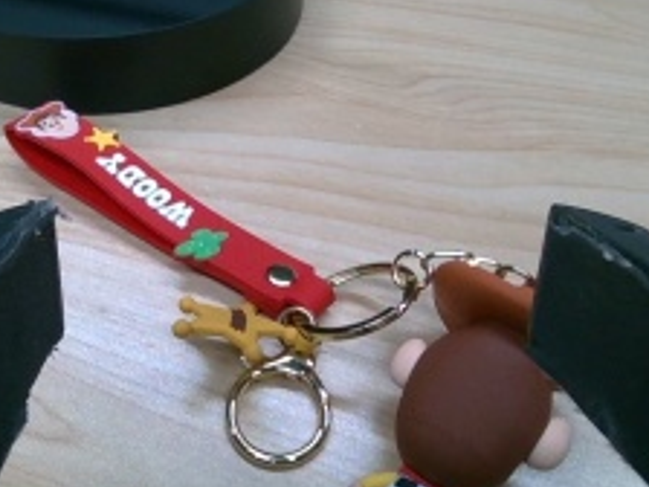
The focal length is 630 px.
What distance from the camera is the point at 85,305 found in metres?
0.16

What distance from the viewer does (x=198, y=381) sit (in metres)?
0.15

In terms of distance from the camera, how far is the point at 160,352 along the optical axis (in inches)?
5.90

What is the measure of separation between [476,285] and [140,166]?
0.318ft

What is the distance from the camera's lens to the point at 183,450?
5.33 inches

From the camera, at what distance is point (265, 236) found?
17.6 centimetres

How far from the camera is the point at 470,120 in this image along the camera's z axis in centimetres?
21.6

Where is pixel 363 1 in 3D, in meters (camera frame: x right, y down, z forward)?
(0.016, -0.100, 0.261)

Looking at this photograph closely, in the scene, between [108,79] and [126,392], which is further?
[108,79]

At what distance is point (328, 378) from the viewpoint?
151mm

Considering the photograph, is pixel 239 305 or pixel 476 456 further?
pixel 239 305

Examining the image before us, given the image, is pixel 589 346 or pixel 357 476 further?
pixel 357 476

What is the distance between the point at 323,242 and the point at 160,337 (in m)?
0.05

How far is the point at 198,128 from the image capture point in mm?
202

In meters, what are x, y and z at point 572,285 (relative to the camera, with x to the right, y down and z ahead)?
(0.033, 0.006, 0.090)

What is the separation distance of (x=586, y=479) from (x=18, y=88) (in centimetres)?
19.3
